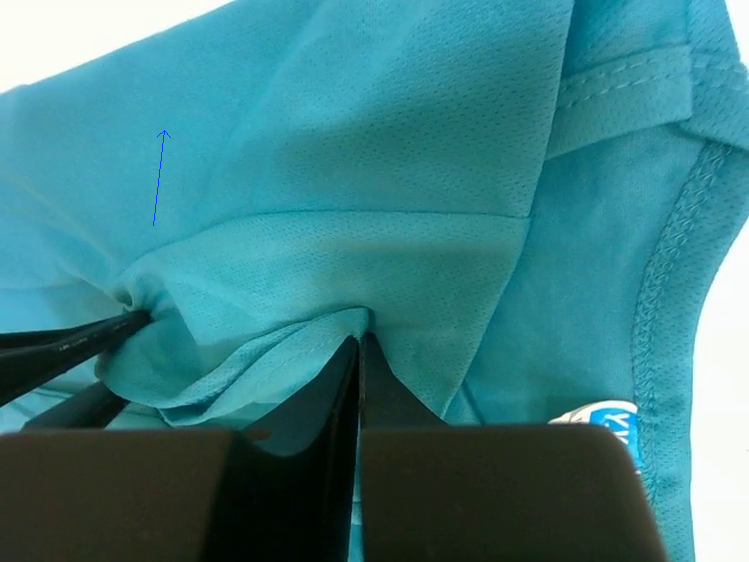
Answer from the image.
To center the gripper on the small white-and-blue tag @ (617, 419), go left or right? right
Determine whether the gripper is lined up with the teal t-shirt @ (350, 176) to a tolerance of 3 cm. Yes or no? no
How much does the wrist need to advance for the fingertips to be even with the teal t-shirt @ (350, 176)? 2 cm
